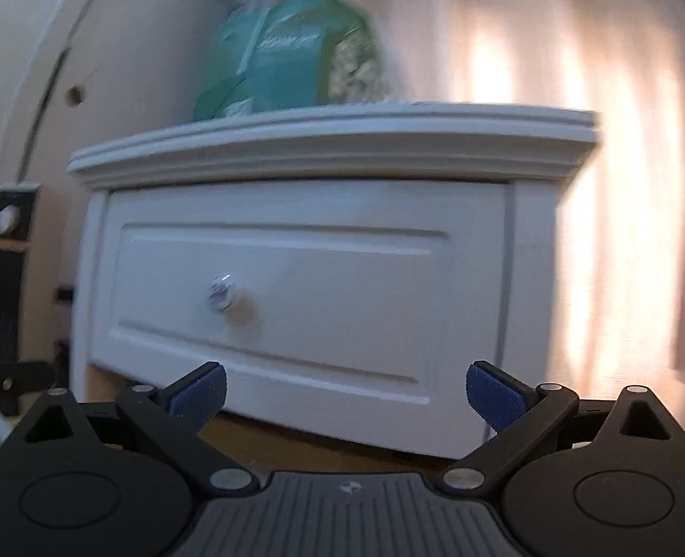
1. Estimate the distance between the camera and the nightstand at [336, 140]. A rough figure will do.
~10 in
2. Camera distance of the knob at [222, 292]? A rough figure will do.
~11 in
3. Camera distance of pixel [200, 300]? A rough figure will do.
~13 in
4. Farther one, pixel [291, 415] or pixel [589, 21]?
pixel [589, 21]
